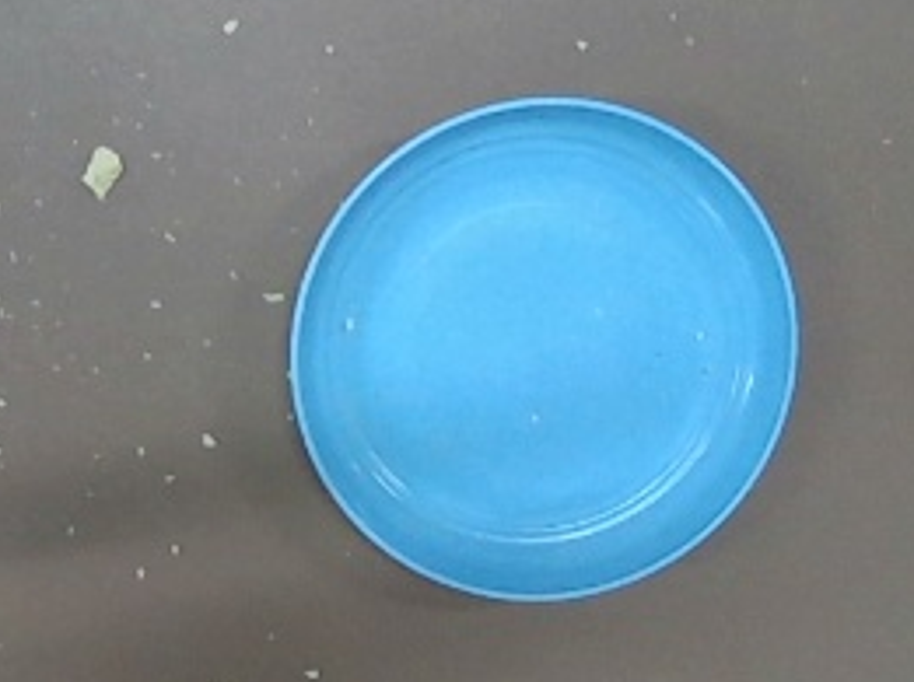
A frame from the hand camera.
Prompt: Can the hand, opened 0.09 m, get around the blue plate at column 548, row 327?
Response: No

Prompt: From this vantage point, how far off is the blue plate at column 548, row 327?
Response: About 0.547 m

